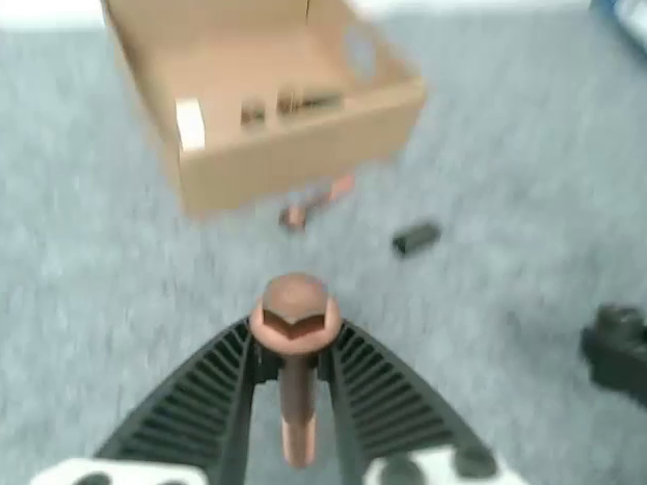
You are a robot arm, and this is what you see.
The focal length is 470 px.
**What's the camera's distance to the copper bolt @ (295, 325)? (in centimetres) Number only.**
11.1

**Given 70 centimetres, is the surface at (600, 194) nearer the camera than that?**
Yes

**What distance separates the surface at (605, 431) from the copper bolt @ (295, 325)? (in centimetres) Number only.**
28.1

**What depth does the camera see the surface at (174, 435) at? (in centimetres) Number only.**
8.5

